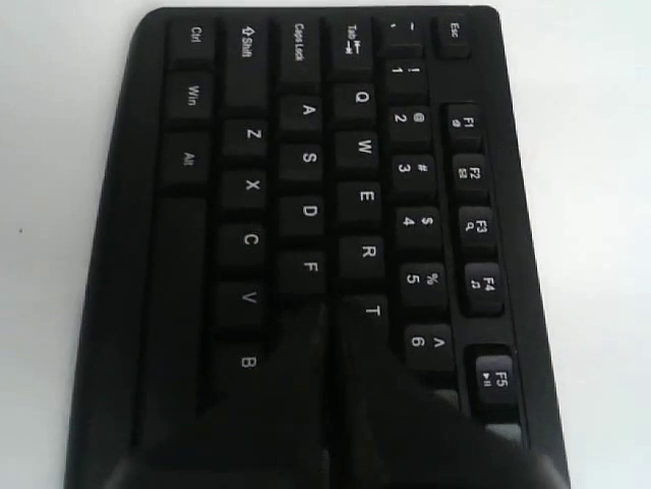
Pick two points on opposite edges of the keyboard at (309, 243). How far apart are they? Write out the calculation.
Actual size: about 14.4 cm
Endpoints: (94, 249), (530, 238)
Size in the image = sqrt((530 - 94)^2 + (249 - 238)^2) = 436 px
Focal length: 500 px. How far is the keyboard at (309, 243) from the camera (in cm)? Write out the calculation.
Depth = focal length * actual size / size in the image = 500 * 14.4 / 436 = 16.5 cm
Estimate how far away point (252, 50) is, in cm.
18.3
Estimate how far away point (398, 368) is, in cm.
8.5
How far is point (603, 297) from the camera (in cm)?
18.2
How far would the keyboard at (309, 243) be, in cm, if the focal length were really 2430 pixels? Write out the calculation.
Depth = focal length * actual size / size in the image = 2430 * 14.4 / 436 = 80.3 cm
